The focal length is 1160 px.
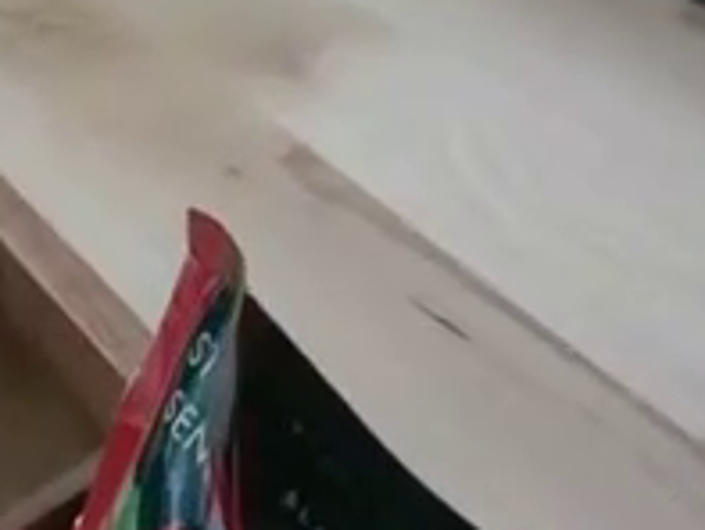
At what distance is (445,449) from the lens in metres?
0.215

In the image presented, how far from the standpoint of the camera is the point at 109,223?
0.265m

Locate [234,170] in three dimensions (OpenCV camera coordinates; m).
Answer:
(-0.028, -0.022, 0.273)

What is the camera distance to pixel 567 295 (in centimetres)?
23.9

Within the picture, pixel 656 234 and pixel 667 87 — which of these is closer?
pixel 656 234

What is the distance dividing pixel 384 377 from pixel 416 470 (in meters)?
0.022

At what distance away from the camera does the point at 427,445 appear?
216mm

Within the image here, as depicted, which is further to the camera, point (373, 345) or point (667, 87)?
point (667, 87)

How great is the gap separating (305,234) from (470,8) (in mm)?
84

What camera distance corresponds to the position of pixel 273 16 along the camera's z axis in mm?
314

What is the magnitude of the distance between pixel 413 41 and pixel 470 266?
3.04 inches

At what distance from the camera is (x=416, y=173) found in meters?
0.266

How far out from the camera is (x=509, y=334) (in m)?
0.233

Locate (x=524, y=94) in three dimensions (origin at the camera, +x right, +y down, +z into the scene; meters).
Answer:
(0.037, -0.038, 0.282)

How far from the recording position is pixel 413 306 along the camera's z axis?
0.786 feet

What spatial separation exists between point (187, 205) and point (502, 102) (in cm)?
7.5

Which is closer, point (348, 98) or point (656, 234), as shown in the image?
point (656, 234)

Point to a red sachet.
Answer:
(187,449)
